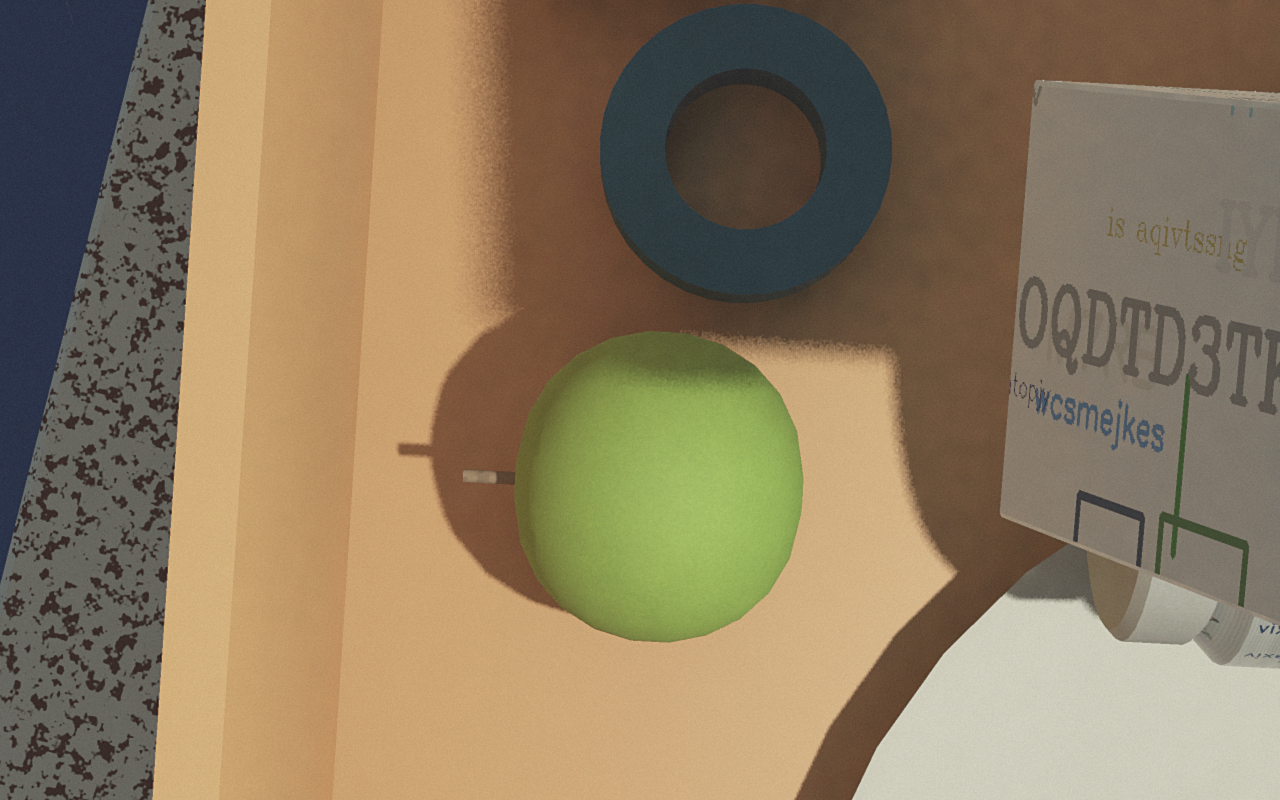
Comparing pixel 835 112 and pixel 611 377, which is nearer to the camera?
pixel 611 377

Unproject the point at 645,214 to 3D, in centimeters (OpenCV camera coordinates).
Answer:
(0.1, -3.7, 57.2)

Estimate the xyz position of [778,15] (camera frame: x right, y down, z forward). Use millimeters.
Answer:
(27, -76, 575)

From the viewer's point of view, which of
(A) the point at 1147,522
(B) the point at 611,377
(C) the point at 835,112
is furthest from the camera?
(C) the point at 835,112

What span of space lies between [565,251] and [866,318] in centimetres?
6.3

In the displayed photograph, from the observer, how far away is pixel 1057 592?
567 millimetres

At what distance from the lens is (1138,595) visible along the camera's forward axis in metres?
0.501

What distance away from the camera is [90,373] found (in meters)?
0.592

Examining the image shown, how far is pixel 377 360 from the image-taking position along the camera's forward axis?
0.590 m

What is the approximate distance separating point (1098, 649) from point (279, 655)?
0.575 feet

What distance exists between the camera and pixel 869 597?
0.587m

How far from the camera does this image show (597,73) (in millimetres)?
593

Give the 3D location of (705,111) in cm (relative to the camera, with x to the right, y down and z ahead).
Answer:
(1.3, -5.9, 59.3)

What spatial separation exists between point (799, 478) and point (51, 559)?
0.512 ft

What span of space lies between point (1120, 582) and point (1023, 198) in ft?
0.349

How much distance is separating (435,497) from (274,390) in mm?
136

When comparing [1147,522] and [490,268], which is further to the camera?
[490,268]

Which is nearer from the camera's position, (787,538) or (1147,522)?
(1147,522)

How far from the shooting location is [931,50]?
593mm

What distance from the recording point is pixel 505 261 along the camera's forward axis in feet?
1.938

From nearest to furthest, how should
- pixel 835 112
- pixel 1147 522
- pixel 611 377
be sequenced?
pixel 1147 522
pixel 611 377
pixel 835 112

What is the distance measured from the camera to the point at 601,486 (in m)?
0.530

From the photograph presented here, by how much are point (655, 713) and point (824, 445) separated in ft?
0.210
